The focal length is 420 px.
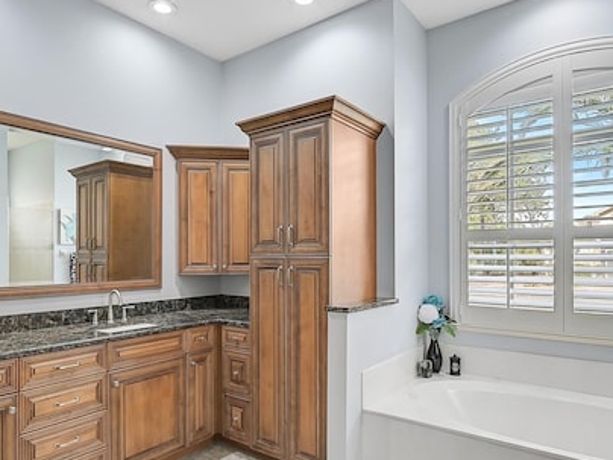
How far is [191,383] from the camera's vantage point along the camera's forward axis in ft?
9.16

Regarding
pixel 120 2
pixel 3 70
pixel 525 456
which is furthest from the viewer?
pixel 120 2

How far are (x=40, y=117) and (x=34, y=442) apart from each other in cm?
190

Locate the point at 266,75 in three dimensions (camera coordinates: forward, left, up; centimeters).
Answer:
(364, 35, 131)

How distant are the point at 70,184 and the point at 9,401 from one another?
1446 mm

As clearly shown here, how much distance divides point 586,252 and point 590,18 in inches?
58.0

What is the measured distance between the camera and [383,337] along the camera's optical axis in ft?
8.84

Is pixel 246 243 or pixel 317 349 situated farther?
pixel 246 243

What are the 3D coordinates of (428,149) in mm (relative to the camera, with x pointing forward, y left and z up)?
(3353, -945, 617)

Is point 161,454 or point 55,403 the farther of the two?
point 161,454

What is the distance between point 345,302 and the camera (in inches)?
101

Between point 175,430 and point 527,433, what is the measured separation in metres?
2.27

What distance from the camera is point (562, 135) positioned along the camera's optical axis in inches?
111

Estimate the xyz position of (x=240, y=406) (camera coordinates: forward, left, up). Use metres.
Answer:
(2.86, 0.47, -1.24)

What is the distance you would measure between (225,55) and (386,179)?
1.98 meters

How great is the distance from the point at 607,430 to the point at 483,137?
2.00m

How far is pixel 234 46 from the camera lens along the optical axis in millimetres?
3675

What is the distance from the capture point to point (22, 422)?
192 centimetres

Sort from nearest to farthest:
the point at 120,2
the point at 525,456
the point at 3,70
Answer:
1. the point at 525,456
2. the point at 3,70
3. the point at 120,2

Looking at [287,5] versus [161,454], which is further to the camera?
[287,5]

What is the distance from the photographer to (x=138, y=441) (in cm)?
243

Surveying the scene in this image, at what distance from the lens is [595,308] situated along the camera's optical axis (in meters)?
2.62

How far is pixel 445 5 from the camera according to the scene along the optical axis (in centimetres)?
311
